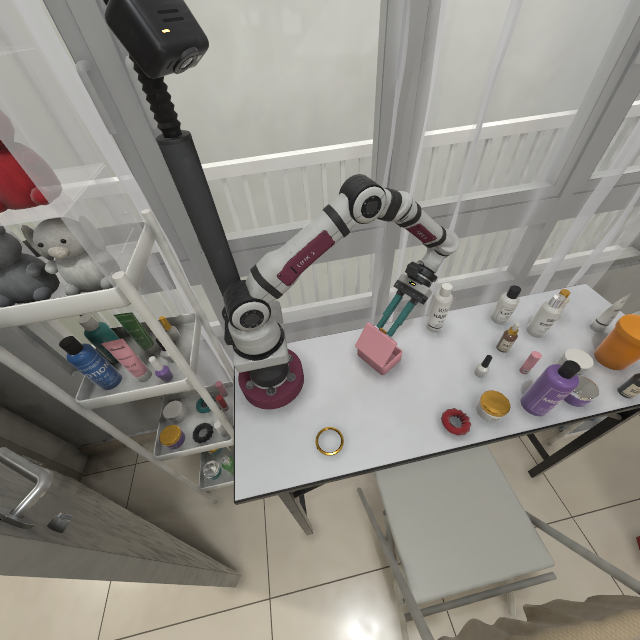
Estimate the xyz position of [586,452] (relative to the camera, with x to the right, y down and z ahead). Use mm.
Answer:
(1187, 590, 1321)

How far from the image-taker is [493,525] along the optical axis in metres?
0.81

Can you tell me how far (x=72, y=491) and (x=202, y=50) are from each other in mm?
1271

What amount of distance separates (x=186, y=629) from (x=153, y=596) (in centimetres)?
17.3

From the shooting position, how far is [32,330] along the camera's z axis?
915 mm

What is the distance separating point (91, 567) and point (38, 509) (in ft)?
0.54

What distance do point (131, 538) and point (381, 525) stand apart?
90.1 cm

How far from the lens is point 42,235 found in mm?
415

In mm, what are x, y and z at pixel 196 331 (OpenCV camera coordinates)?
(-308, 29, 740)

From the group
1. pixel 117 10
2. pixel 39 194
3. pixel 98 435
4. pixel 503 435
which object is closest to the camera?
pixel 117 10

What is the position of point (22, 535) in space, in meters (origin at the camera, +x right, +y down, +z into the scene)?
(-0.372, 0.270, 0.371)

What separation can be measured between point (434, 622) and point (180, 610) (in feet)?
2.92

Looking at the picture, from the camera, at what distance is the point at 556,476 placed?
4.155ft

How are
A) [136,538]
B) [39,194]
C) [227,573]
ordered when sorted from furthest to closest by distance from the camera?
1. [227,573]
2. [136,538]
3. [39,194]

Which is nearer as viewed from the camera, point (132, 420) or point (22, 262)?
point (22, 262)

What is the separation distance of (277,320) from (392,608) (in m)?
1.11

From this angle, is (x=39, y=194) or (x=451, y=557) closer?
(x=39, y=194)

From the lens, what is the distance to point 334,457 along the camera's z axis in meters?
0.67

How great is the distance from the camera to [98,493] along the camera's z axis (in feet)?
4.38

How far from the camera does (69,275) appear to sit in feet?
1.51

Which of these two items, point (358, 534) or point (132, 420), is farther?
point (132, 420)

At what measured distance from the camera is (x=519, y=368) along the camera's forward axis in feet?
2.58

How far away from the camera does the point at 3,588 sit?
3.747ft
